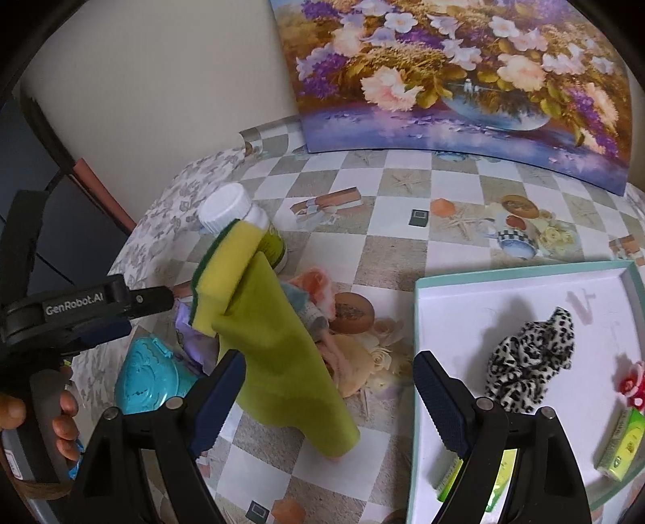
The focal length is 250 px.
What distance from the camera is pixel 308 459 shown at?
163 millimetres

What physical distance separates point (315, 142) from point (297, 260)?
23.0 cm

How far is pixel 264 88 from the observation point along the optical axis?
387 millimetres

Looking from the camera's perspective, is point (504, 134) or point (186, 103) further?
point (186, 103)

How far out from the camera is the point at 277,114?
0.435m

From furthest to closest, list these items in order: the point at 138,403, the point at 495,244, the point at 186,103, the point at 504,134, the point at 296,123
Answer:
1. the point at 186,103
2. the point at 296,123
3. the point at 504,134
4. the point at 495,244
5. the point at 138,403

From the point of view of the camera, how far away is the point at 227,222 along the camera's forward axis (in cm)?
19.5

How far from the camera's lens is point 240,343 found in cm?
16.6

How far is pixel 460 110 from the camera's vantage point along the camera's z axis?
0.789 ft

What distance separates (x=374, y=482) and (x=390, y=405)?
0.065 meters

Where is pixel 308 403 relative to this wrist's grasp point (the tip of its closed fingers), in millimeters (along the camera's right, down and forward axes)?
(-12, 37, 10)

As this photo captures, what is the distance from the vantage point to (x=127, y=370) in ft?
0.491

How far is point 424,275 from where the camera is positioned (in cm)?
21.6

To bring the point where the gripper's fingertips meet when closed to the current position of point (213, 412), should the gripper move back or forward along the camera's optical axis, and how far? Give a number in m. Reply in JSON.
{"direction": "back", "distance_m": 0.056}

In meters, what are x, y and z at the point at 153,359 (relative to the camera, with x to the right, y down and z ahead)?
(-0.133, 0.058, 0.150)

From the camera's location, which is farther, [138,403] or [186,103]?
[186,103]

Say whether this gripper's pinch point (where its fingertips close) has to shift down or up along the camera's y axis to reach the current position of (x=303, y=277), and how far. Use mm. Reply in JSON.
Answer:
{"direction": "up", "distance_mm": 41}

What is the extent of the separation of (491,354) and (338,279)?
15.7 centimetres

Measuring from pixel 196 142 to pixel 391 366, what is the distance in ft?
2.385

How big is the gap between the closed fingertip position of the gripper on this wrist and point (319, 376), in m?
0.024

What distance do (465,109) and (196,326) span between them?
1.351ft

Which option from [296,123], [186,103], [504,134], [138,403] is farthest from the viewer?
[186,103]

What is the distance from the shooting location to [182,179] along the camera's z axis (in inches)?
21.39

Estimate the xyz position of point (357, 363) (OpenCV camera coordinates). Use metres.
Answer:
(0.023, 0.060, 0.180)

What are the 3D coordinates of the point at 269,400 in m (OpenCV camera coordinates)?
(-0.038, 0.077, 0.148)

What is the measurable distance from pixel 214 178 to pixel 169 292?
0.407 meters
